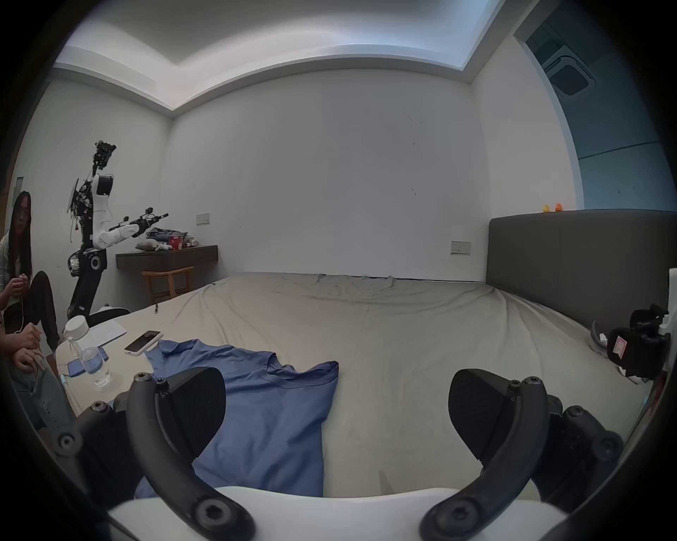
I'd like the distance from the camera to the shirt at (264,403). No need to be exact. Approximately 30 centimetres.
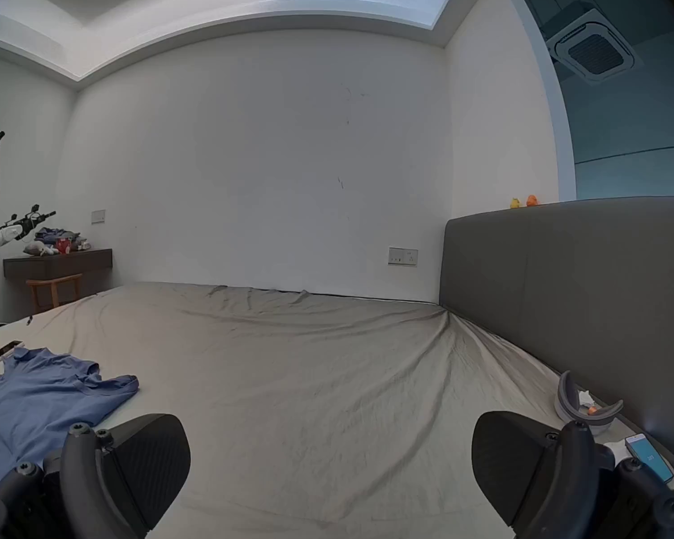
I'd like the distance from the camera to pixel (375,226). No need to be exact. Approximately 142 centimetres.
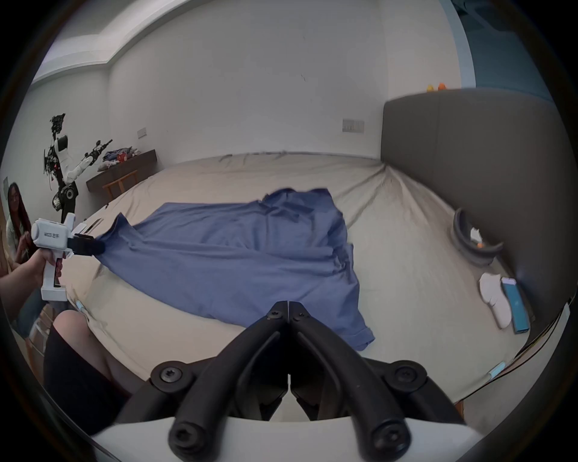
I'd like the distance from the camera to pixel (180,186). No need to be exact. Approximately 76 centimetres.
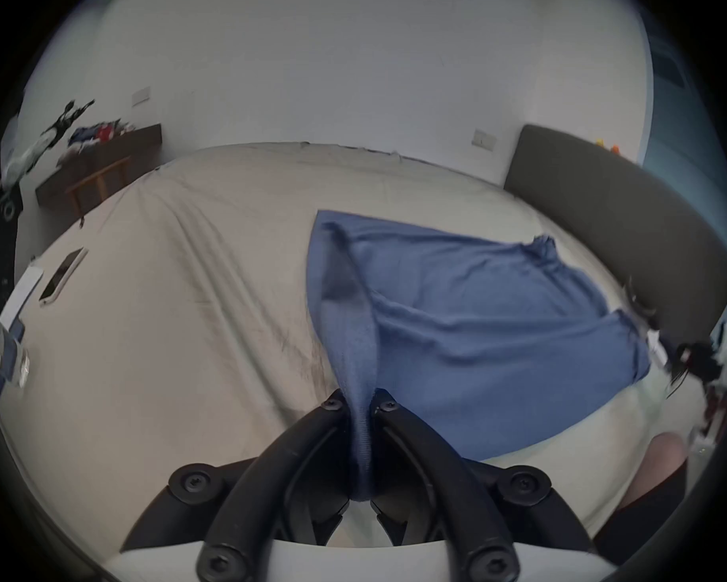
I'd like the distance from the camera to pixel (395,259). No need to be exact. Approximately 29 centimetres.
